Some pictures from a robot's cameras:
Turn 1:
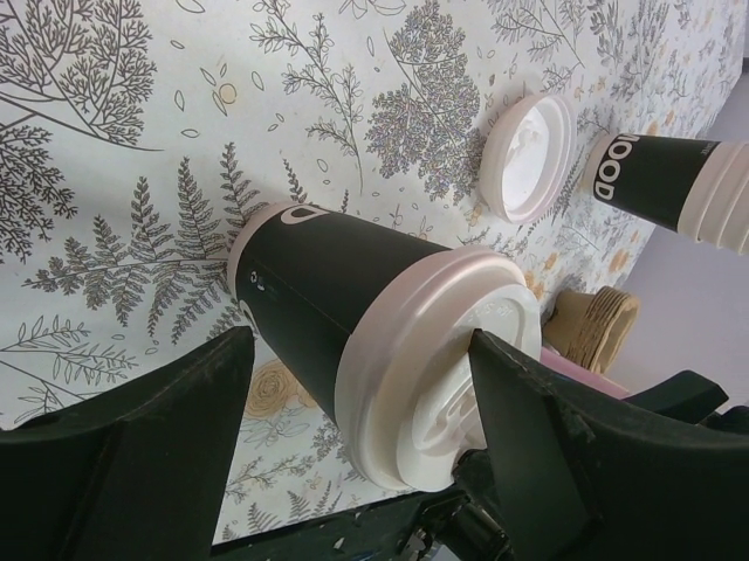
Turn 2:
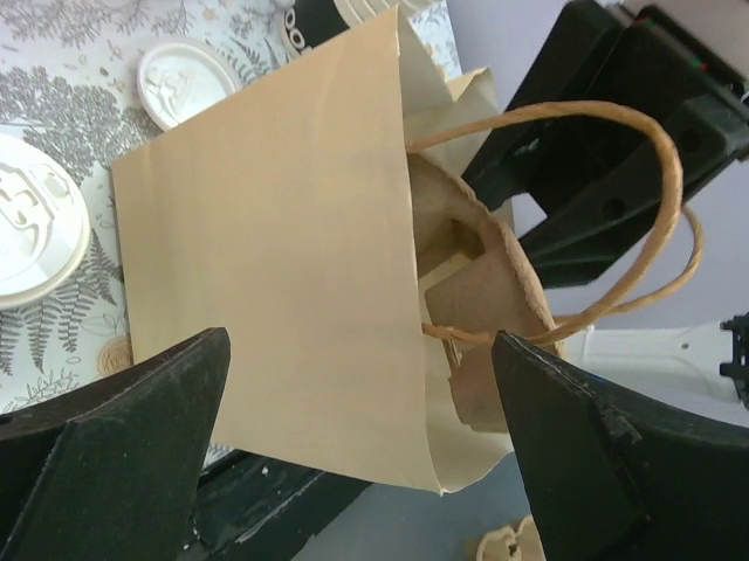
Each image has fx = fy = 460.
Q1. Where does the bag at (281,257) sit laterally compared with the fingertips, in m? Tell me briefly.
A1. Best guess: 0.042 m left.

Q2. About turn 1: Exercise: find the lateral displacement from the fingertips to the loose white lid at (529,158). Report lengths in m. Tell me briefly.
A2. Probably 0.121 m right.

